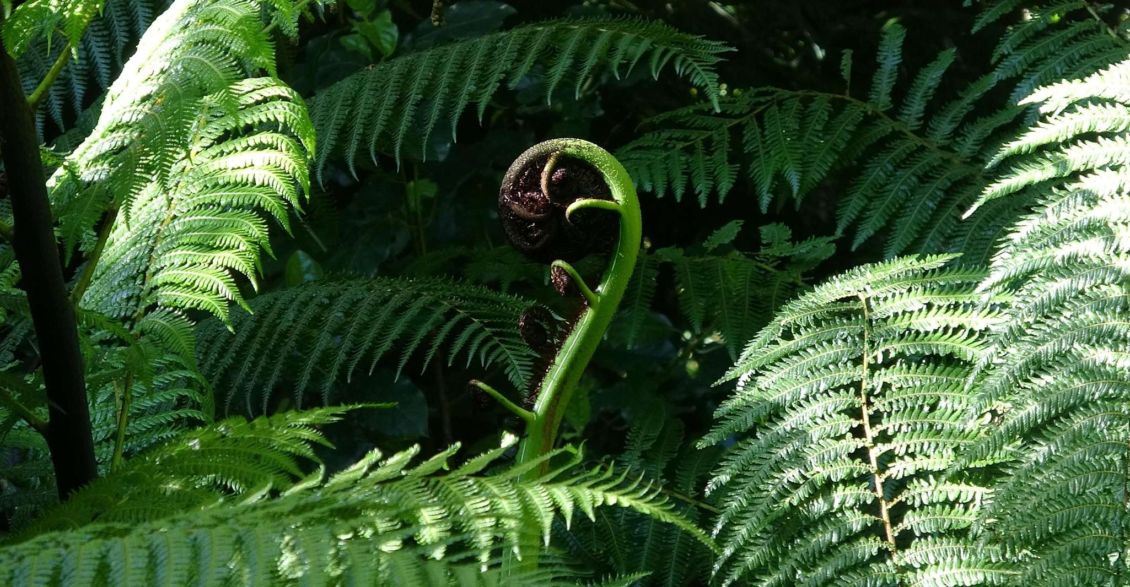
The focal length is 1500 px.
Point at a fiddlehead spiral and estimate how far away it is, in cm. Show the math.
Location: (566, 231)
Edges: (536, 562), (580, 142)
Apparent size = √((580 - 536)² + (562 - 142)²) = 422 px
Real size ≈ 32.2 cm
Depth = focal length · real size / apparent size = 1500 · 32.2 / 422 = 114.5 cm
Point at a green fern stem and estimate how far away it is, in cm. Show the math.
Location: (583, 325)
Edges: (518, 572), (611, 156)
Apparent size = √((611 - 518)² + (572 - 156)²) = 426 px
Real size ≈ 31.8 cm
Depth = focal length · real size / apparent size = 1500 · 31.8 / 426 = 112.0 cm
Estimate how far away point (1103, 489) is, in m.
1.102
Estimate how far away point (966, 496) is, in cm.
122.3
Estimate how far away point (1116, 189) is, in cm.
118.7
